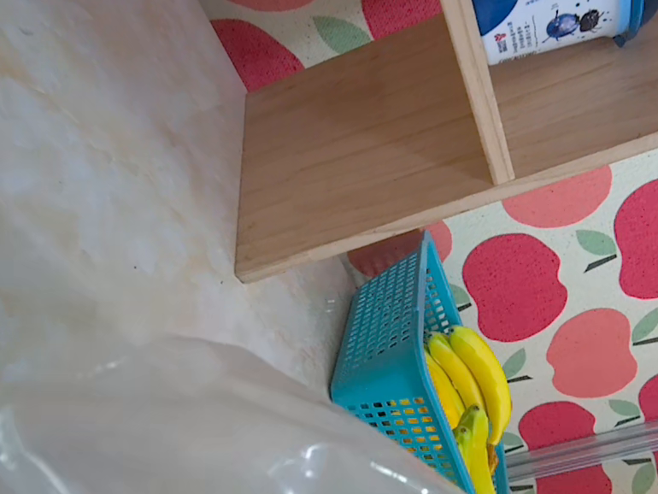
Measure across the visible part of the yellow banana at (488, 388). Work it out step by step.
True size ≈ 14.3 cm
Edge pixels: (463, 326), (505, 428)
Size in pixels = sqrt((505 - 463)^2 + (428 - 326)^2) = 110 px
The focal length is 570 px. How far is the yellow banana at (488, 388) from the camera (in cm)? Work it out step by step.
Depth = focal length * true size / size in pixels = 570 * 14.3 / 110 = 74.1 cm
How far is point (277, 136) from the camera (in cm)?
49.1
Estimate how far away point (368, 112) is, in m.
0.466
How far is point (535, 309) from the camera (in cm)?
82.1
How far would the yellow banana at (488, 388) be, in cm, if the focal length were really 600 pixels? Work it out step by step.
Depth = focal length * true size / size in pixels = 600 * 14.3 / 110 = 78.0 cm
